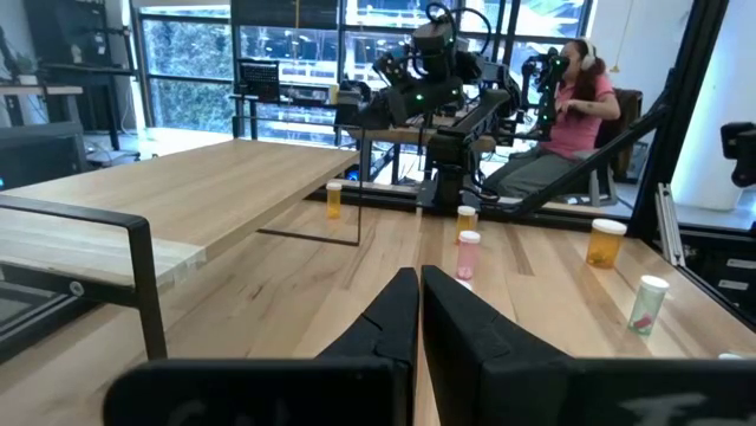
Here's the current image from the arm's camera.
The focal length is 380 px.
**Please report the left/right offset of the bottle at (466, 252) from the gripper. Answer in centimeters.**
For the bottle at (466, 252): 10.1 centimeters right.

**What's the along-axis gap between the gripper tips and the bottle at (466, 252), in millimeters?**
I'd say 372 millimeters.

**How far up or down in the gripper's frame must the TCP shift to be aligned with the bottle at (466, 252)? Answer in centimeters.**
Shift 16.6 centimeters down.

